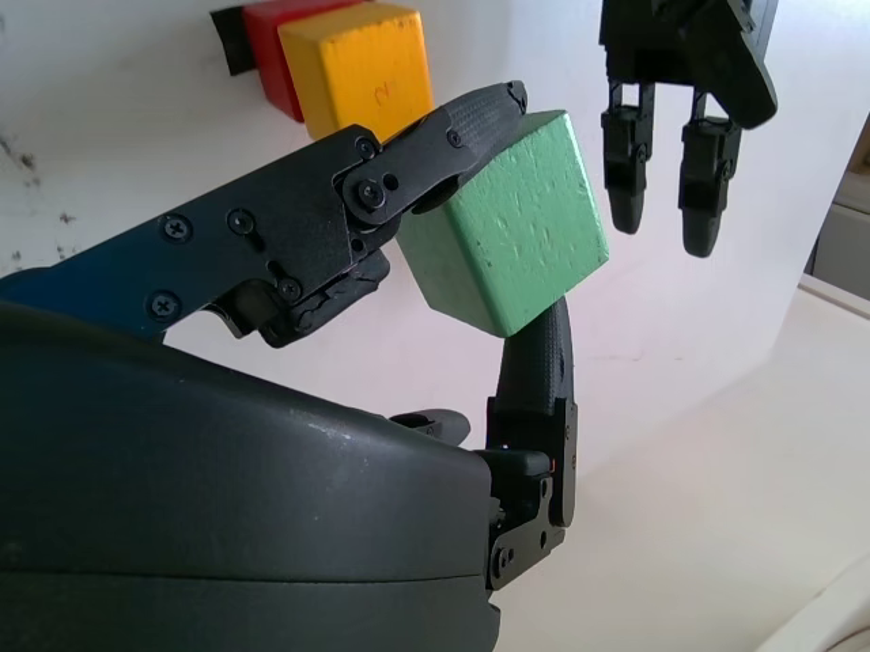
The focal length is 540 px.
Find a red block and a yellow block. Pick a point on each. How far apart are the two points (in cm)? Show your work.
Red block: pixel (261, 21), depth ~ 23.8 cm
Yellow block: pixel (355, 57), depth ~ 20.8 cm
Difference in the image plane ~ 5.8 cm
Depth difference = 23.8 - 20.8 = 3.0 cm
Distance = sqrt(difference in the image plane**2 + depth difference**2) = sqrt(5.8**2 + 3.0**2) = 6.5 cm
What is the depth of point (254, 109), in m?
0.288
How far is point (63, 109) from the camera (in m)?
0.245
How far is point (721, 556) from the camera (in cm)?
74.0
